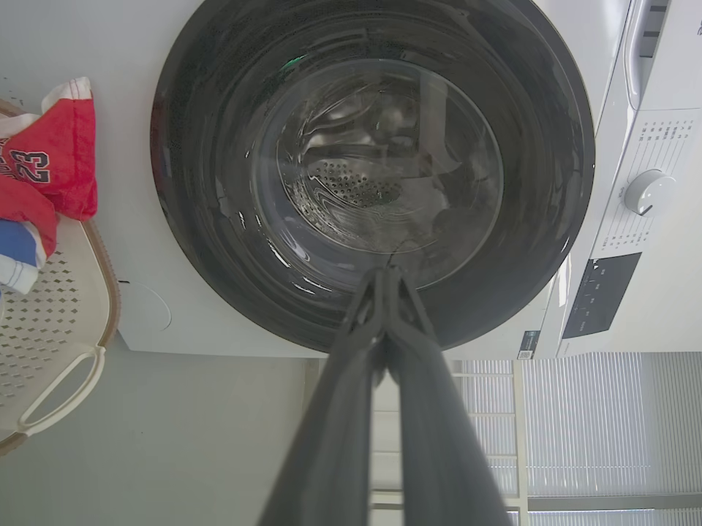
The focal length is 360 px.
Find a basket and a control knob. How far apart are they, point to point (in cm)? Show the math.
Basket: pixel (46, 329), depth ≈ 42.7 cm
Control knob: pixel (647, 191), depth ≈ 43.6 cm
Difference in the image plane ≈ 76.2 cm
Depth difference = 43.6 - 42.7 = 0.9 cm
Straight-line distance = √(difference in the image plane² + depth difference²) = √(76.2² + 0.9²) = 76.2 cm
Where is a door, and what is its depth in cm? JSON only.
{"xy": [374, 168], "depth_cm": 46.8}
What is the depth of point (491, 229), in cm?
45.5
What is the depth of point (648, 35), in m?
0.351
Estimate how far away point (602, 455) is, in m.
1.509
